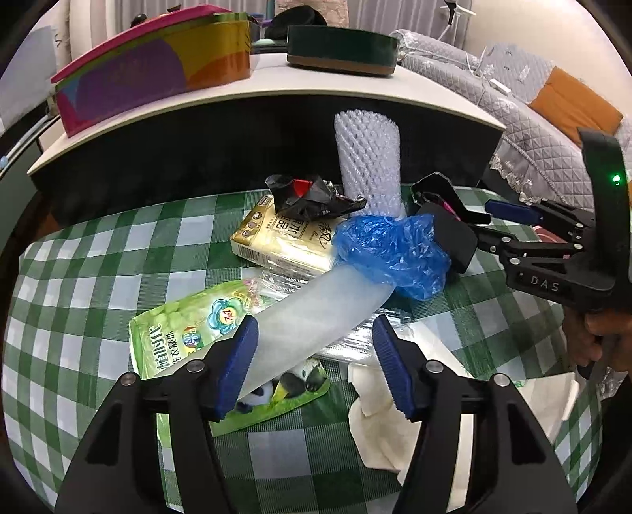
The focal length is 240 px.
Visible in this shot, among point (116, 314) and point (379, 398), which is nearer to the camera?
point (379, 398)

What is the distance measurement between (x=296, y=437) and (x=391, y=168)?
0.655ft

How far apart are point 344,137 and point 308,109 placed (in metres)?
0.039

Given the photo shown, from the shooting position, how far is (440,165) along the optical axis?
9.15 inches

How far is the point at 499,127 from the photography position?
0.191 metres

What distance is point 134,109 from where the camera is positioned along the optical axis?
149mm

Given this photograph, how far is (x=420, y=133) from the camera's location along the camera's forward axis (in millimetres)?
198

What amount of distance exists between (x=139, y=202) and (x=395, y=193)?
0.254 meters

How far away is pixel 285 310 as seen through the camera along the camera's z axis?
134 millimetres

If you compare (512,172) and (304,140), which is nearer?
(304,140)

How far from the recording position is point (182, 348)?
0.129 m

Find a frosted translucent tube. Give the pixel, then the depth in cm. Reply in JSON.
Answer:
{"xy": [316, 312], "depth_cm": 13.4}

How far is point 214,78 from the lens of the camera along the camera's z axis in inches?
6.27

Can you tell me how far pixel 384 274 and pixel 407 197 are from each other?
0.417 ft

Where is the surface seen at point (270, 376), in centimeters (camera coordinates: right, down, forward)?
(-2.5, 6.5, 12.1)

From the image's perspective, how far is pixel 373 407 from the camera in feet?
0.372

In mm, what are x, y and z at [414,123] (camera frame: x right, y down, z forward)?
(91, -125, 189)

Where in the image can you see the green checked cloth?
(98, 253)

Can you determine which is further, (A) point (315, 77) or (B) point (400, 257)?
(A) point (315, 77)
